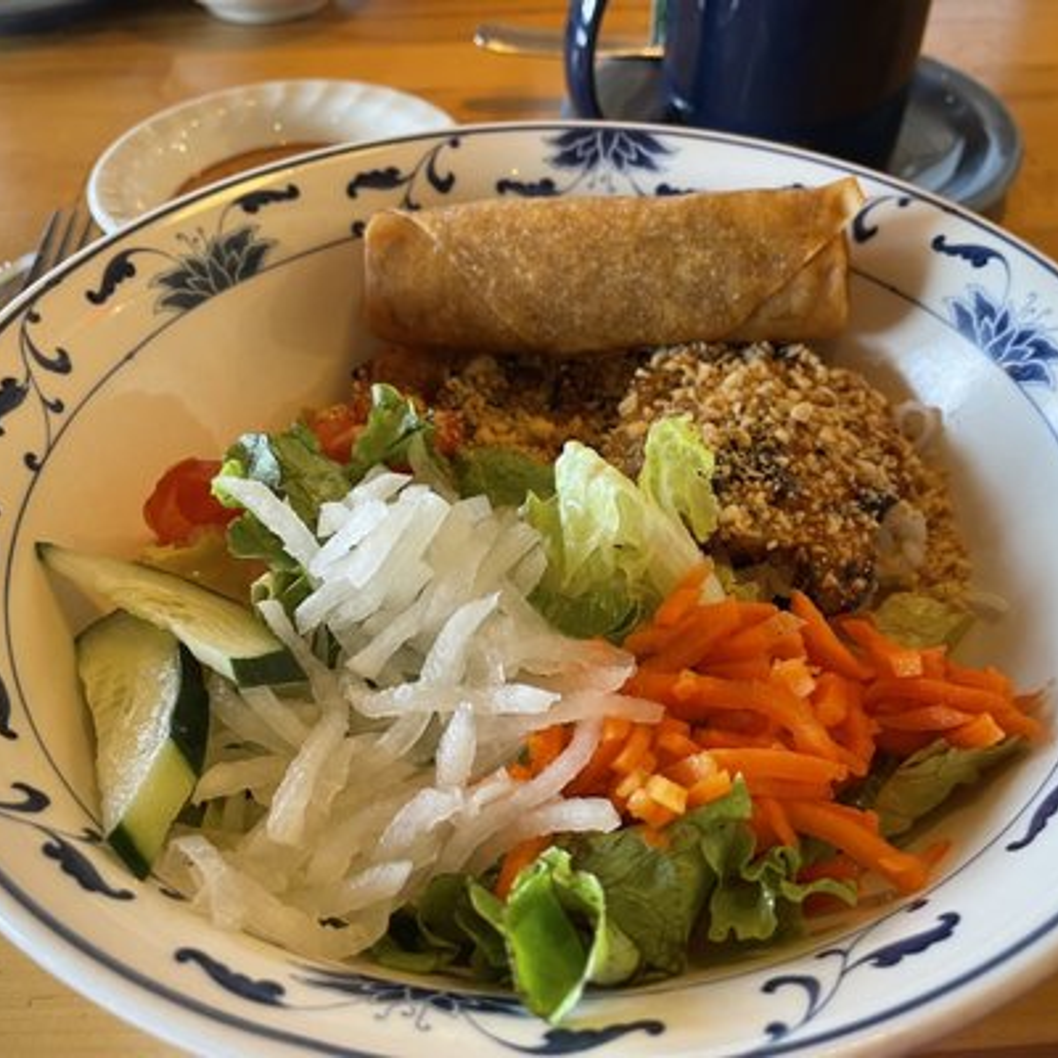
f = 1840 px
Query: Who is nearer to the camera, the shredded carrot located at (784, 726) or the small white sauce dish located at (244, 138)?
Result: the shredded carrot
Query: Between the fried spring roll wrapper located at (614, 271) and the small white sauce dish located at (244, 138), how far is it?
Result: 0.155 m
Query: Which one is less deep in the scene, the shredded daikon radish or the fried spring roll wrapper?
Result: the shredded daikon radish
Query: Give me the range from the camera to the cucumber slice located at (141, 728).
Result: 0.310 m
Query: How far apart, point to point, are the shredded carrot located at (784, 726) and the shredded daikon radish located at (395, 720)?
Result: 0.067 m
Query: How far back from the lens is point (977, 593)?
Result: 0.356 m
